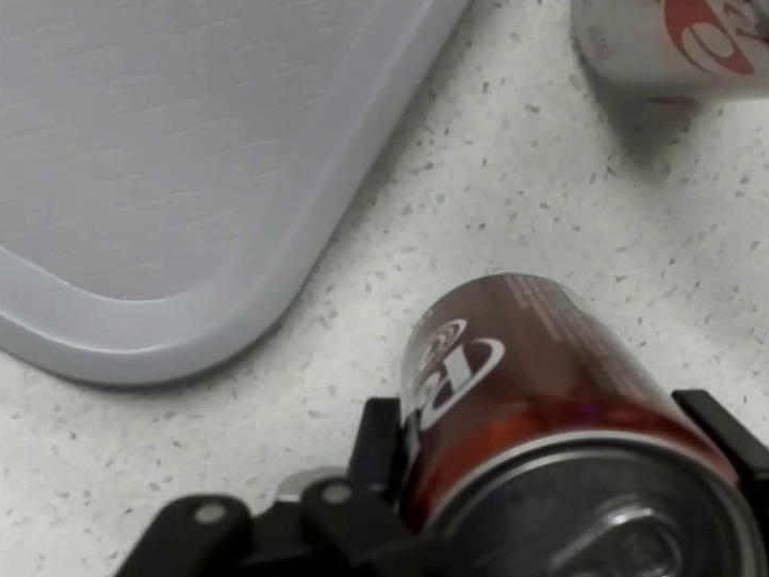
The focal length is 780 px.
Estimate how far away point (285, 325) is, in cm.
23.5
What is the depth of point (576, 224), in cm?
23.3
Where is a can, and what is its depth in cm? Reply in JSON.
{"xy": [568, 480], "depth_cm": 12.8}
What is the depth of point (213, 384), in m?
0.238
